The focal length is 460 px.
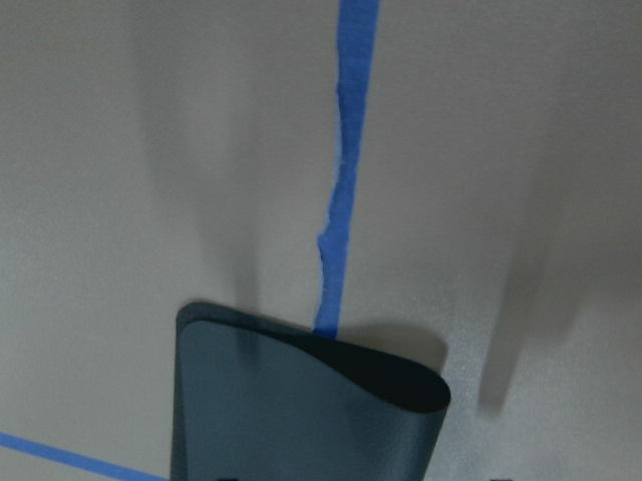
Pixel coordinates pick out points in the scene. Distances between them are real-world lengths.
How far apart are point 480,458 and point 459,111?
0.416ft

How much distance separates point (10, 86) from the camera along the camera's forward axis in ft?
0.49

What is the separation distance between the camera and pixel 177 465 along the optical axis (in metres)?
0.20

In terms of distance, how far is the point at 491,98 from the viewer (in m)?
0.12

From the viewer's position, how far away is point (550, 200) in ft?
0.42

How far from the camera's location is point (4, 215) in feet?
0.57

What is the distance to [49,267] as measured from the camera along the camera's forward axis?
17.8 centimetres

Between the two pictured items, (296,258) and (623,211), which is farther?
(296,258)

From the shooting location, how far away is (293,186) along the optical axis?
0.14m

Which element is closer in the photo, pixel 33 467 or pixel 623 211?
pixel 623 211

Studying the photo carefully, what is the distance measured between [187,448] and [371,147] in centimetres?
14.8

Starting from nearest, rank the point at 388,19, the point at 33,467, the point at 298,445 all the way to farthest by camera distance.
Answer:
1. the point at 388,19
2. the point at 298,445
3. the point at 33,467

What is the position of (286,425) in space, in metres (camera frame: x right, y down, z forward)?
(-0.013, 0.068, 0.168)

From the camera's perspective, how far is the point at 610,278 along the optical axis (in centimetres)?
13.3

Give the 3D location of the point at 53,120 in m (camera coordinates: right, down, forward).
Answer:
(-0.087, -0.039, 0.151)

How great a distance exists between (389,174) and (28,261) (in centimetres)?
14.4

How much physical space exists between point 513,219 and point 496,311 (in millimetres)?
31

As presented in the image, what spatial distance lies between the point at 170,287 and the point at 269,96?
8.0 cm

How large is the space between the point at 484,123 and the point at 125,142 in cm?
10.9

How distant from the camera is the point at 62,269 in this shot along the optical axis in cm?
17.8

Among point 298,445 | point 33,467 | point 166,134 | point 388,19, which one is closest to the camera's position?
point 388,19

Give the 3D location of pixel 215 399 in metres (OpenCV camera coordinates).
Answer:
(-0.041, 0.061, 0.177)

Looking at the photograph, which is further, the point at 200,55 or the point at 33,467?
the point at 33,467
